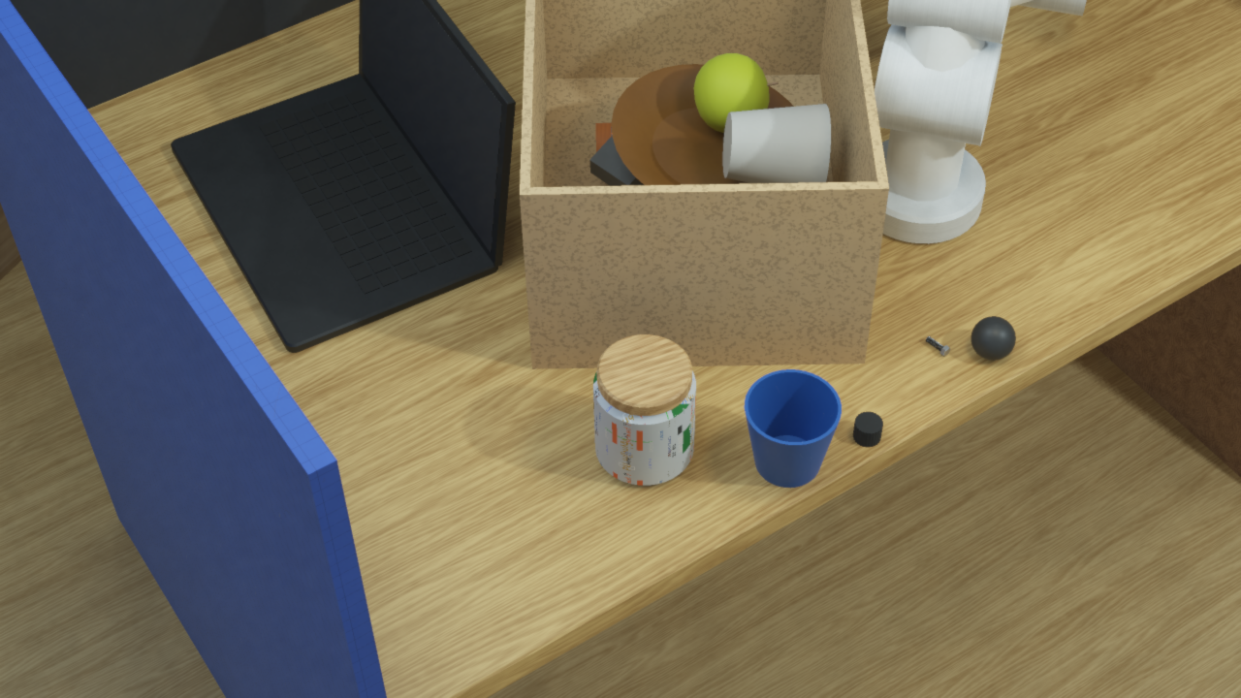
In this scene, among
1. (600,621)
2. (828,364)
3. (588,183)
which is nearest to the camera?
(600,621)

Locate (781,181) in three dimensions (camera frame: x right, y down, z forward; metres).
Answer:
(0.146, -0.151, 1.661)

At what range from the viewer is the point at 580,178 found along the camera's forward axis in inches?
71.47

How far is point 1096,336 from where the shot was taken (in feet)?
5.552

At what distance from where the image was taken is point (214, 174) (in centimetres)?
181.2

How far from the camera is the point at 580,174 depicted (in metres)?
1.820

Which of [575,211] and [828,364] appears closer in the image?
[575,211]

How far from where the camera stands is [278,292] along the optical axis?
1708 mm

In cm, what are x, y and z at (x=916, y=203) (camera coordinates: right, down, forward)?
(28.1, -13.8, 174.3)

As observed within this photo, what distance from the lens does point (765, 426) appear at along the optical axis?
1586 mm

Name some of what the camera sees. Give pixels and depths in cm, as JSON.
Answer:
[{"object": "cap", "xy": [868, 428], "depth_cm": 158.7}, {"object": "cup", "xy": [791, 419], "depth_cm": 159.0}]

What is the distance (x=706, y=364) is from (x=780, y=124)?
22.5cm

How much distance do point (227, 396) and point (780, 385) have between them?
0.507 meters

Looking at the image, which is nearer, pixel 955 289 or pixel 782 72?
pixel 955 289

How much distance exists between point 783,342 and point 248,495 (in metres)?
0.511

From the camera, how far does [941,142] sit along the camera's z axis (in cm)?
168.8

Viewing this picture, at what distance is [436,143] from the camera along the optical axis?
5.802 ft

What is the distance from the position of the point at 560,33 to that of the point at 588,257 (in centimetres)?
40.1
